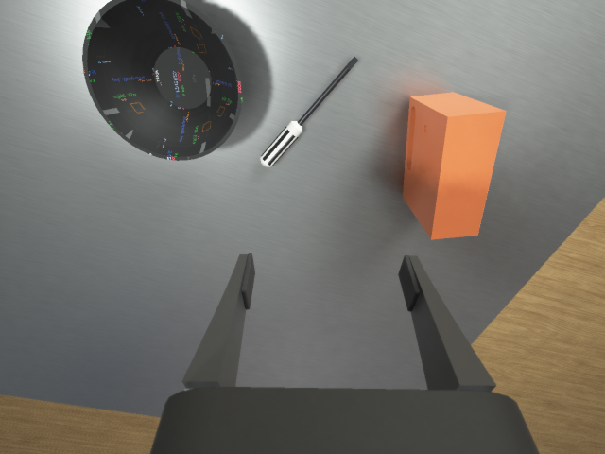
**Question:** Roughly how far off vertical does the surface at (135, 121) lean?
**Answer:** 32 deg

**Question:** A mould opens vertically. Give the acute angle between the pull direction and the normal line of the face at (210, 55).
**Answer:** 51 deg

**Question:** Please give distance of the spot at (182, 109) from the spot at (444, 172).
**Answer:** 23.3 centimetres

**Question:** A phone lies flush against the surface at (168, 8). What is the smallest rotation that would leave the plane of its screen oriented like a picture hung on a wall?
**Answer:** 29 deg

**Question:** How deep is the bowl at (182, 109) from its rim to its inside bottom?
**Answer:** 4.5 centimetres

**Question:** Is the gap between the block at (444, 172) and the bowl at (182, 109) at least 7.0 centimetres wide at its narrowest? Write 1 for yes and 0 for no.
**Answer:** 1

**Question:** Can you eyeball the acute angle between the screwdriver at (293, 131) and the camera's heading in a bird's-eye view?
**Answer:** 44 deg

